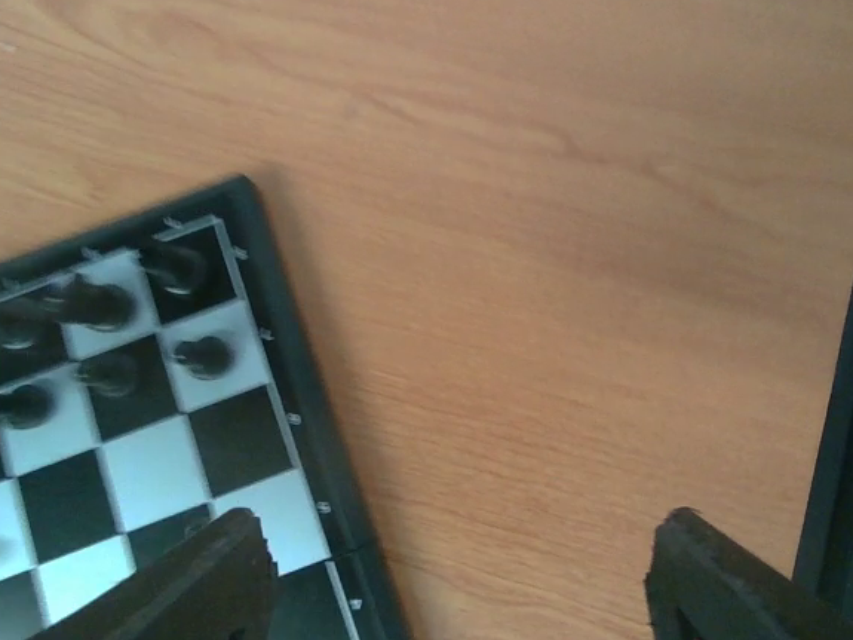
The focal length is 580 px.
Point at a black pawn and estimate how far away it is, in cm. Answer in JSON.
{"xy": [206, 357], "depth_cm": 20.3}
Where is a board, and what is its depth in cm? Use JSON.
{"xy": [94, 489], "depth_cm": 20.0}
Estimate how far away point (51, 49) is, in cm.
24.6
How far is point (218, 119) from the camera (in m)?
0.24
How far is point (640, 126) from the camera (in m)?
0.23
